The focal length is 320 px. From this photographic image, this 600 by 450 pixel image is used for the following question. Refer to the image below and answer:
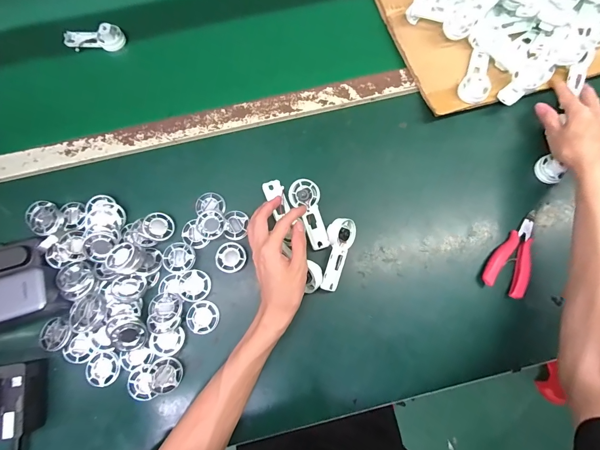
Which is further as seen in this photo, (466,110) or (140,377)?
(466,110)

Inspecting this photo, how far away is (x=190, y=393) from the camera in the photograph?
382 mm

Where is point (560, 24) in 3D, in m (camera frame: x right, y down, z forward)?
(0.353, -0.271, 0.430)

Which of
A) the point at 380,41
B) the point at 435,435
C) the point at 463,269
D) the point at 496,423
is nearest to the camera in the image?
the point at 463,269

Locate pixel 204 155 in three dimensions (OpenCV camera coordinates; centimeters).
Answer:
(-13.6, -9.9, 45.4)

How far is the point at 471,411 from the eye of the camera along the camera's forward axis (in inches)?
37.35

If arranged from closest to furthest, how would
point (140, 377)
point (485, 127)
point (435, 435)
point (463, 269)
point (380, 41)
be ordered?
point (140, 377)
point (463, 269)
point (485, 127)
point (380, 41)
point (435, 435)

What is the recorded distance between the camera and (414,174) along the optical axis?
45.6cm

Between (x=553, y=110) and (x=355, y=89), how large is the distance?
26.7cm

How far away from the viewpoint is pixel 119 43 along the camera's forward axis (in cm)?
51.5

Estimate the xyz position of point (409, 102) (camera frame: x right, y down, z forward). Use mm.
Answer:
(164, -183, 474)

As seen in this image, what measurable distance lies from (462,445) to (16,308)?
3.758ft

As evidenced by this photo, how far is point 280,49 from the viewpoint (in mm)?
549

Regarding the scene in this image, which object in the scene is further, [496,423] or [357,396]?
[496,423]

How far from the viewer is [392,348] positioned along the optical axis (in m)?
0.400

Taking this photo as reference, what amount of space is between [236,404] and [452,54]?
0.557 metres

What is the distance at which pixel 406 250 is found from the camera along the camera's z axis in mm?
424

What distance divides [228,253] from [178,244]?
0.065 meters

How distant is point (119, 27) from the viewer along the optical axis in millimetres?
507

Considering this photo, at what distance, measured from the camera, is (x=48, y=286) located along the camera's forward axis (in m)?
0.374

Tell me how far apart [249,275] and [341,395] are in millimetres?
185

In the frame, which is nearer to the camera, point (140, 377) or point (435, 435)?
point (140, 377)

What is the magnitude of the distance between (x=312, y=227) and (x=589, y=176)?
321 mm
